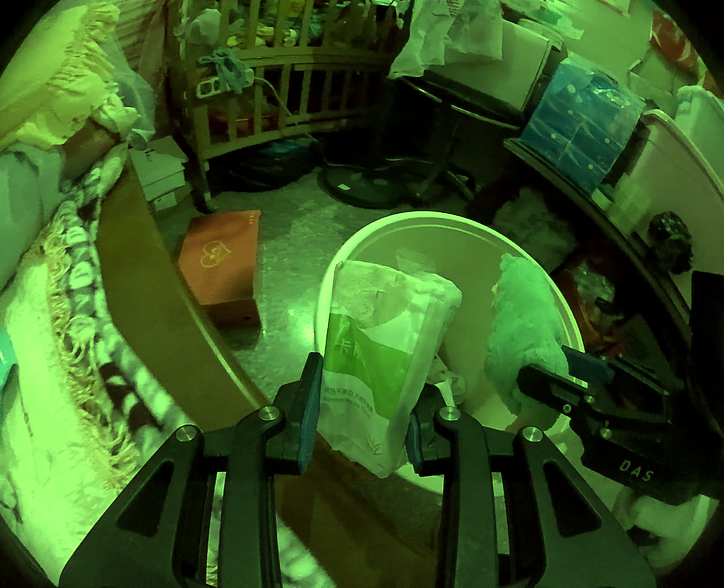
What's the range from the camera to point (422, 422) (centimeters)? 8 cm
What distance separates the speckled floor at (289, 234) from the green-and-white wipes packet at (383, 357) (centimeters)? 83 cm
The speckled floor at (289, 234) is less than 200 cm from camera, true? Yep
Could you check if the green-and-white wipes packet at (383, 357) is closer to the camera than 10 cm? Yep
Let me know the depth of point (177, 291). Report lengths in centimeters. 18 cm
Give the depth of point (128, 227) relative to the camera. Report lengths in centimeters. 20 cm
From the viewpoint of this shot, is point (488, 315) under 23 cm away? Nope
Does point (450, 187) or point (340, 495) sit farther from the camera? Point (450, 187)
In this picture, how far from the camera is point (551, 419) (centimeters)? 13 cm
